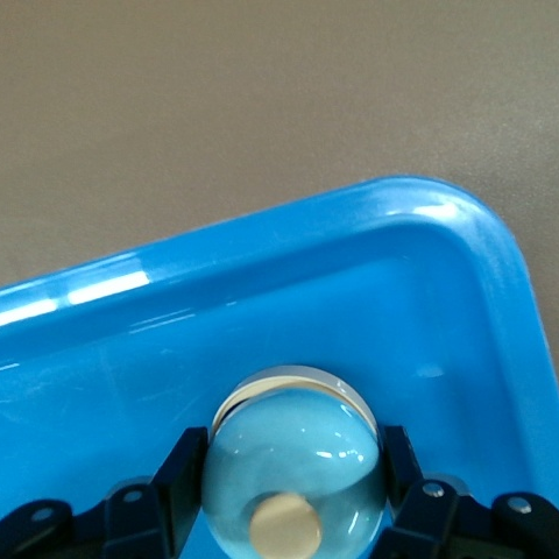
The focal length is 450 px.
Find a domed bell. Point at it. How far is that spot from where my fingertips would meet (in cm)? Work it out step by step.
Where the fingertips would meet: pixel (294, 445), depth ~ 16.4 cm
Domed bell: pixel (292, 466), depth ~ 12.5 cm
Forward = object depth - fingertip depth = 12.5 - 16.4 = -3.9 cm
Right of the fingertips ~ 0.2 cm
Down from the fingertips ~ -0.8 cm
Distance = sqrt(forward**2 + right**2 + down**2) = sqrt((-3.9)**2 + 0.2**2 + (-0.8)**2) = 4.0 cm
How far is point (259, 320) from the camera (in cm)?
16.2
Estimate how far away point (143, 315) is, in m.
0.153
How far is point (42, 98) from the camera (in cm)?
16.5
